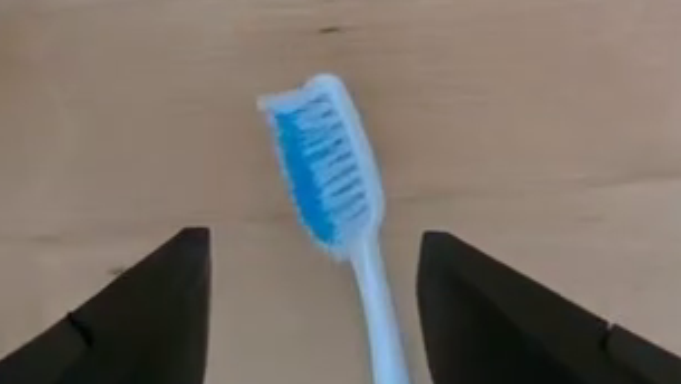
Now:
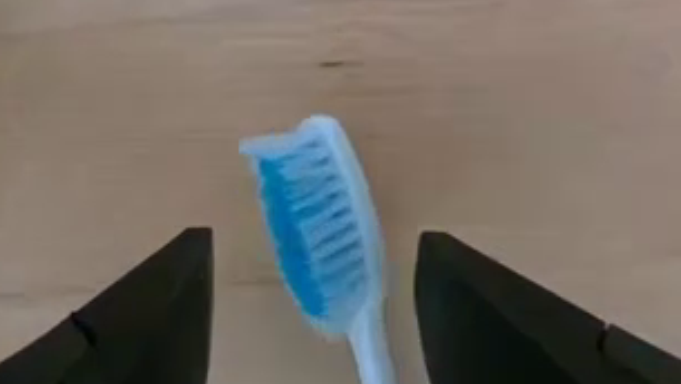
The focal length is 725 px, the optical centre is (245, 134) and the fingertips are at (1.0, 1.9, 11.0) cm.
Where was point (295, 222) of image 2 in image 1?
[308, 164]
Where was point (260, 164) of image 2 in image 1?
[276, 117]
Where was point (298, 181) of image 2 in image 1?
[308, 131]
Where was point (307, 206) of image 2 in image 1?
[316, 151]
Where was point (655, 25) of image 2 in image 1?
out of view
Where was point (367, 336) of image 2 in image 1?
[367, 255]
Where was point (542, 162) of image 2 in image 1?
[514, 107]
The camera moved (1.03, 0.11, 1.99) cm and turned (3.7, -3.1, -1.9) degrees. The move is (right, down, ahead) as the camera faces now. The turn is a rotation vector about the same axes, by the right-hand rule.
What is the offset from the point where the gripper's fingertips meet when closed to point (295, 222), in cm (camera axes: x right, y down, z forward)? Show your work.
In image 1: (308, 164)
Lens distortion: small
With the camera's turn undone = (308, 164) rotated by (-3.7, 3.1, 1.9) degrees = (346, 214)
Shift in x = 346 - 295 = 51 px
Pixels from centre = 346 - 245 = 101 px
Depth = (focal length · move right - pixels from centre · move ahead) / shift = (725 · 1.03 - 101 · 1.99) / 51 = (746.75 - 200.99) / 51 = 545.76 / 51 = 10.7 cm
Right of the camera = (x - centre x) · depth / focal length = (295 - 245) · 10.7 / 725 = 0.7 cm
Down from the camera = (y - centre y) · depth / focal length = (222 - 134) · 10.7 / 725 = 1.3 cm
Offset = (right, down, depth) - fingertips = (0.7, 1.3, 10.7) - (1.0, 1.9, 11.0) = (-0.3, -0.6, -0.3) cm
Between the fingers? yes
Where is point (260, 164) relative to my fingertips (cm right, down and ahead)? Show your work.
In image 1: (276, 117)
Lens distortion: small
With the camera's turn undone = (276, 117) rotated by (-3.7, 3.1, 1.9) degrees = (315, 166)
Shift in x = 315 - 260 = 55 px
Pixels from centre = 315 - 245 = 70 px
Depth = (focal length · move right - pixels from centre · move ahead) / shift = (725 · 1.03 - 70 · 1.99) / 55 = (746.75 - 139.3) / 55 = 607.45 / 55 = 11.0 cm
Right of the camera = (x - centre x) · depth / focal length = (260 - 245) · 11.0 / 725 = 0.2 cm
Down from the camera = (y - centre y) · depth / focal length = (164 - 134) · 11.0 / 725 = 0.5 cm
Offset = (right, down, depth) - fingertips = (0.2, 0.5, 11.0) - (1.0, 1.9, 11.0) = (-0.8, -1.4, 0.0) cm
Between the fingers? maybe
